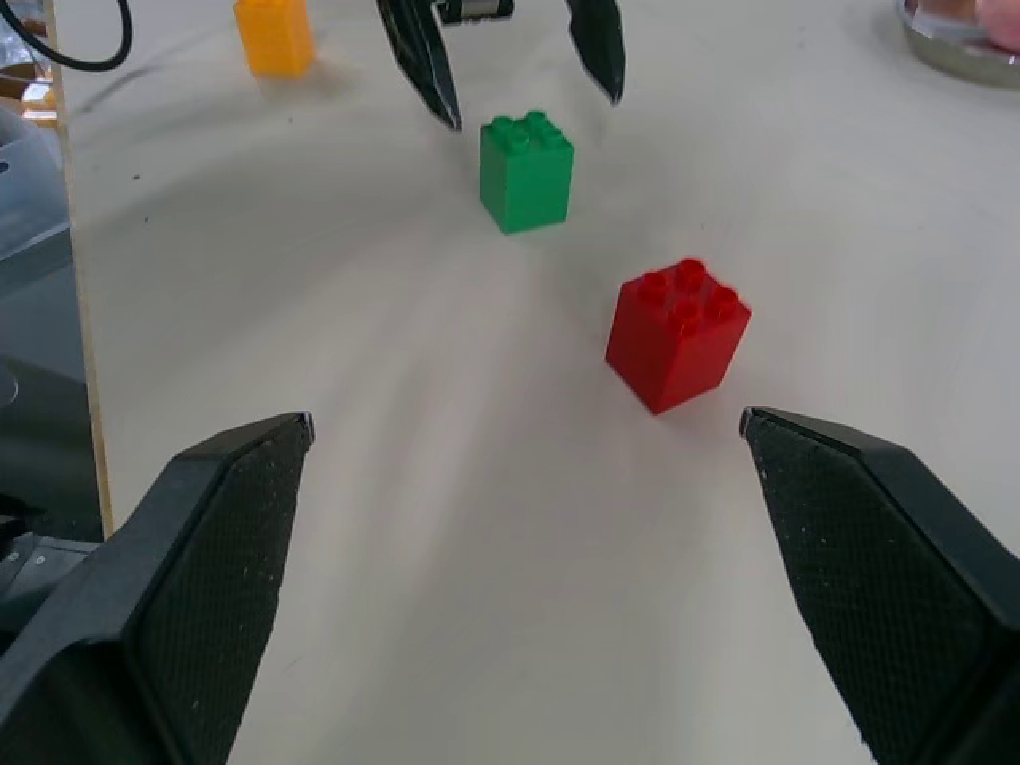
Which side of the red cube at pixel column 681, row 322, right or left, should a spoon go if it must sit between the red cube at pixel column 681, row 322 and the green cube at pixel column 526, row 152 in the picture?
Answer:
left
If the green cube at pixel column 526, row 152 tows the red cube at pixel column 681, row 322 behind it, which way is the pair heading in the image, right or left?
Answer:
left
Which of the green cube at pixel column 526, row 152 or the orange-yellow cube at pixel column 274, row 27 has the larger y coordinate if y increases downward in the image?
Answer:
the green cube
